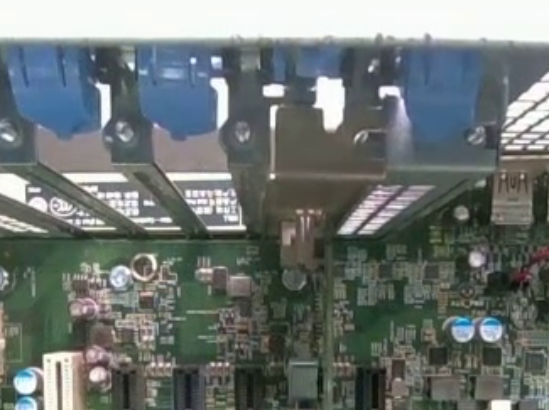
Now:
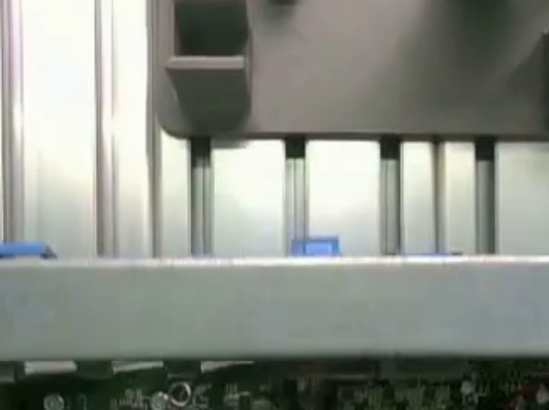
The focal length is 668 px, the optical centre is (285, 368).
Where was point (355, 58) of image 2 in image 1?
out of view
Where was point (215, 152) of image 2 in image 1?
out of view
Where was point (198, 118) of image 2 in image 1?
out of view
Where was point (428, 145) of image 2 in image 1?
out of view
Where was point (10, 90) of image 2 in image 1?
out of view
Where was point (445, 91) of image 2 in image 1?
out of view
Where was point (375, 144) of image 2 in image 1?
out of view
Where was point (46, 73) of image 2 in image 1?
out of view
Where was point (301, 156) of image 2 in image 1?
out of view
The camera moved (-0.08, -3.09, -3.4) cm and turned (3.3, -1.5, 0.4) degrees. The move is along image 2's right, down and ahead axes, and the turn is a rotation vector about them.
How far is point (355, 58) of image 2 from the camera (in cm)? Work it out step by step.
In image 1: out of view, so can't triangulate
Estimated depth ~ 27.4 cm
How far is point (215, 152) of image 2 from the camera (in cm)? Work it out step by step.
In image 1: out of view, so can't triangulate
Estimated depth ~ 27.9 cm
